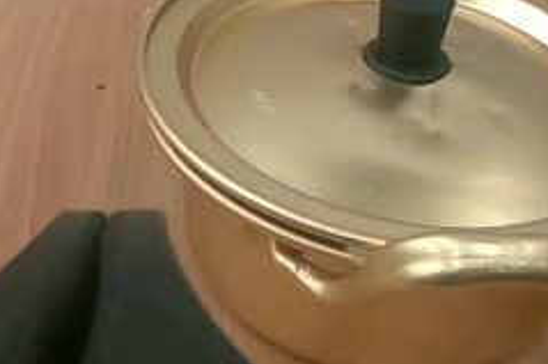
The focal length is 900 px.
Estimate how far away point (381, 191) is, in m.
0.241
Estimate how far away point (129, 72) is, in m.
0.409
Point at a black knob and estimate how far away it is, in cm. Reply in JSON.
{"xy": [409, 28], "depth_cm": 27.1}
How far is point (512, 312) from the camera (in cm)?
24.1
